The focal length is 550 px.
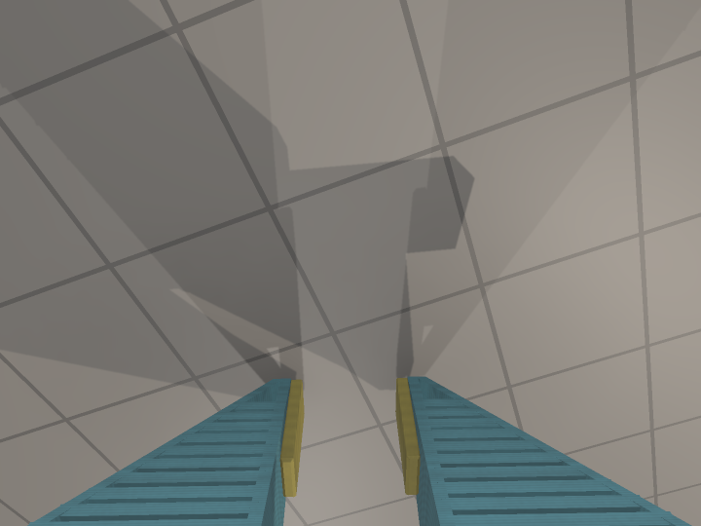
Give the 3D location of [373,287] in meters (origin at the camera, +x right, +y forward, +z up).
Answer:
(0.004, 0.104, -0.005)

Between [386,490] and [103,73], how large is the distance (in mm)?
114

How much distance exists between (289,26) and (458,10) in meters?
0.024

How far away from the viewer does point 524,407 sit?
5.00 inches

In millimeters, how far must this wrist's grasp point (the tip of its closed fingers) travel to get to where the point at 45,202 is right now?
68

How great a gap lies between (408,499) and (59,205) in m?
0.109

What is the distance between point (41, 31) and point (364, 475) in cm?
11.4

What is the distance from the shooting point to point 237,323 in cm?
10.7

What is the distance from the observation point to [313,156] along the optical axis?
0.290 ft

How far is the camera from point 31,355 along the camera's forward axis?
0.351ft

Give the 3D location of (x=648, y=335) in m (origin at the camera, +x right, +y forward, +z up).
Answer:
(0.063, 0.117, -0.015)

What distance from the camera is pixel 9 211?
90 mm

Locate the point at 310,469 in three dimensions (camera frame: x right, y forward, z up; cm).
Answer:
(-1.0, 13.4, -5.0)

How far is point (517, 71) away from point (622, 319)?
5.9 centimetres

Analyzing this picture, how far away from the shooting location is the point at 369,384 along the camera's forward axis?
11.9cm

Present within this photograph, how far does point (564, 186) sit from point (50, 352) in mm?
100

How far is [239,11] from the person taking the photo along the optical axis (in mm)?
76

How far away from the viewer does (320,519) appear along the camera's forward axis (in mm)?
146

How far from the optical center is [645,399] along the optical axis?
0.129 m
